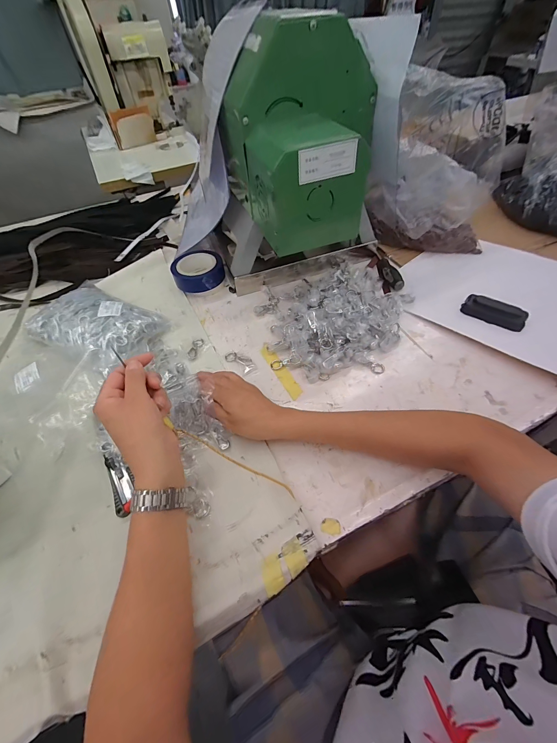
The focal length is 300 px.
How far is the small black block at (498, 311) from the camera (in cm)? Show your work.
Edge pixels: (462, 303), (525, 325)
Actual size ≈ 13.0 cm
Size in the image = √((525 − 462)² + (325 − 303)²) = 67 px
Depth = focal length × actual size / size in the image = 300 × 13.0 / 67 = 58.2 cm
